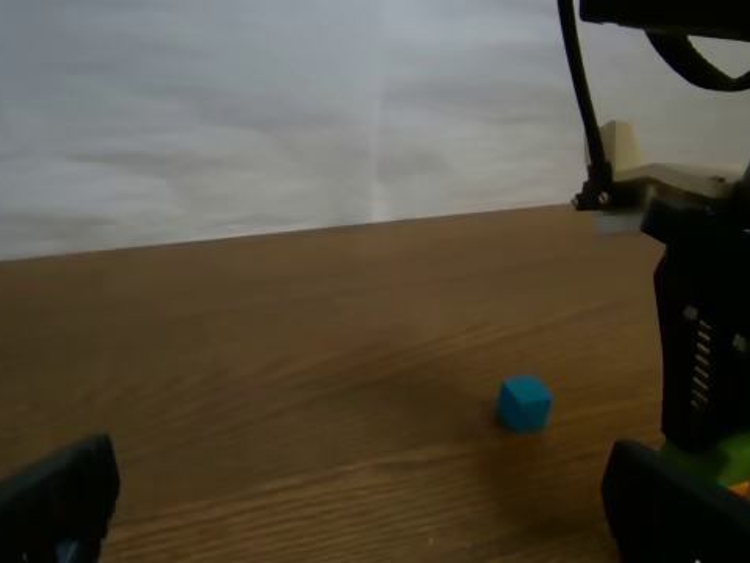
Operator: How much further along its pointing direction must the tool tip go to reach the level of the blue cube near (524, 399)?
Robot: roughly 0.211 m
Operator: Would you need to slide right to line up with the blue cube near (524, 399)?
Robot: yes
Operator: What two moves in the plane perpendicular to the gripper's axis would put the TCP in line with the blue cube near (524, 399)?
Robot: right: 0.103 m; down: 0.153 m
